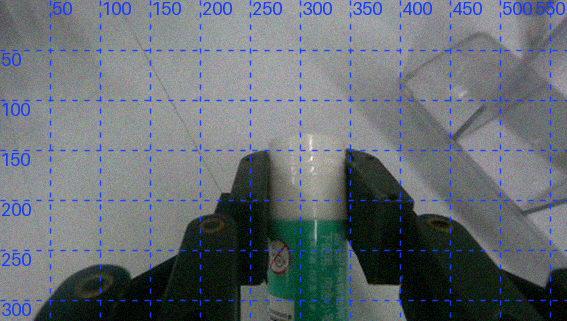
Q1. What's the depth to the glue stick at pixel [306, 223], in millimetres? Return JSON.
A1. {"answer_mm": 76}

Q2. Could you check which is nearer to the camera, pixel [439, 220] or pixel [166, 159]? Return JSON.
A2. {"answer": "pixel [439, 220]"}

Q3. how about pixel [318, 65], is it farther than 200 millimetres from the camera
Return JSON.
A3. {"answer": false}

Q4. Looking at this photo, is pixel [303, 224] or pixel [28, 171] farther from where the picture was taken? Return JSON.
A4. {"answer": "pixel [28, 171]"}

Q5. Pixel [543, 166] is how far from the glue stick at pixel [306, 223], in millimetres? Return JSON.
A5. {"answer_mm": 127}

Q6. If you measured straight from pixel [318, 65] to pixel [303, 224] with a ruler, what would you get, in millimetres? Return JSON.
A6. {"answer_mm": 118}

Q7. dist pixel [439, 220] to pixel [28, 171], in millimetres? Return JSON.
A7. {"answer_mm": 207}

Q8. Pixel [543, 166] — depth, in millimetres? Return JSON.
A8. {"answer_mm": 137}

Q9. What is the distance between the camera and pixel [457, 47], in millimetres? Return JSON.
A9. {"answer_mm": 149}

